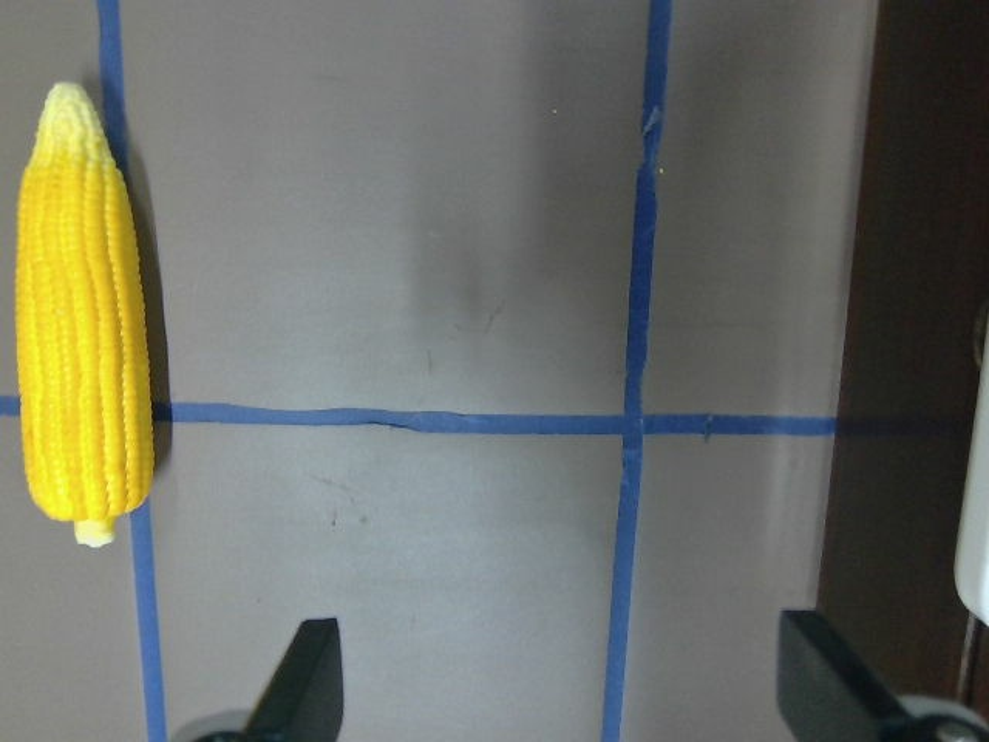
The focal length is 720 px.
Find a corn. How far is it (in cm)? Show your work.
Position in the image: (81, 300)
Endpoints: (64, 83), (94, 546)
Size in the image = √((94 − 64)² + (546 − 83)²) = 464 px
Actual size ≈ 20.2 cm
Distance = focal length × actual size / size in the image = 720 × 20.2 / 464 = 31.3 cm
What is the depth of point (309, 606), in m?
0.37
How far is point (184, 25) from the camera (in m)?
0.31
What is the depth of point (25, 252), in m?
0.29
